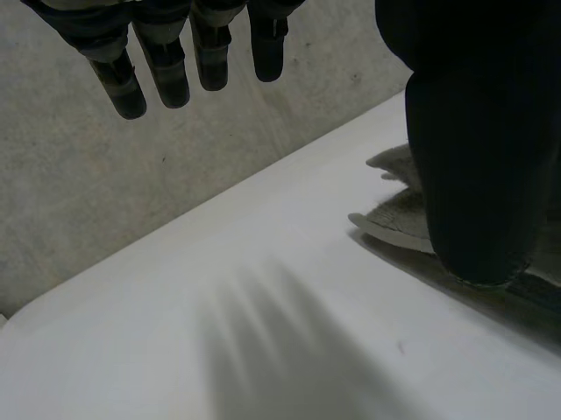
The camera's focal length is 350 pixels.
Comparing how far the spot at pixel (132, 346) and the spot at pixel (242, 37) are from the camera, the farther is the spot at pixel (242, 37).
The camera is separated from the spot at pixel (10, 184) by 53.8cm.
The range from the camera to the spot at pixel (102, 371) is 37.2cm.
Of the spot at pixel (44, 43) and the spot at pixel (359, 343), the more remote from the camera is the spot at pixel (44, 43).
